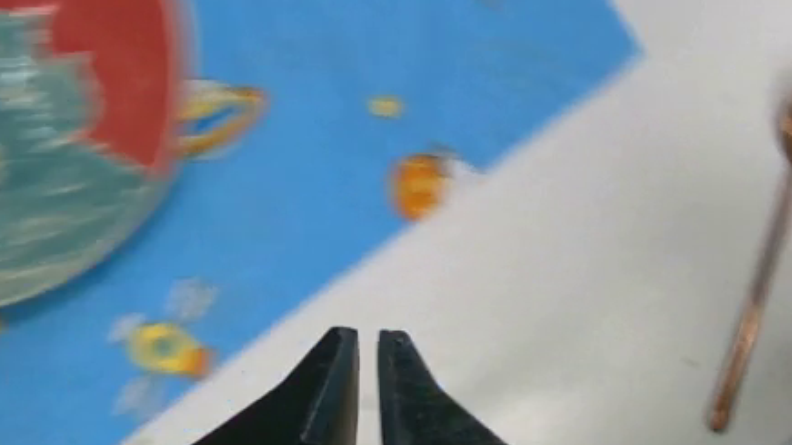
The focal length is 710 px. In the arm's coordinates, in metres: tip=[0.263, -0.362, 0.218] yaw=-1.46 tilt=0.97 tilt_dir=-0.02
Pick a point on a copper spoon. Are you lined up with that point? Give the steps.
Copper spoon: pixel (769, 257)
Where the gripper would land if lowered straight down: (303, 324)
Offset right in the picture: about 0.258 m
Offset up in the picture: about 0.036 m
Picture right, in the arm's axes = (cos(yaw), sin(yaw)) = (cos(-1.46), sin(-1.46)) = (0.111, -0.994)
Picture up, in the arm's axes = (-sin(yaw), cos(yaw)) = (0.994, 0.111)
Move = offset right * picture right + offset up * picture up = 0.258 * (0.111, -0.994) + 0.036 * (0.994, 0.111) = (0.064, -0.252) m
Target = tip + move = (0.263, -0.362) + (0.064, -0.252) = (0.327, -0.614) m
Length of the move = sqrt(0.064^2 + (-0.252)^2) = 0.260 m
Lined up (within 0.02 m)? 0.260 >= 0.02, so no
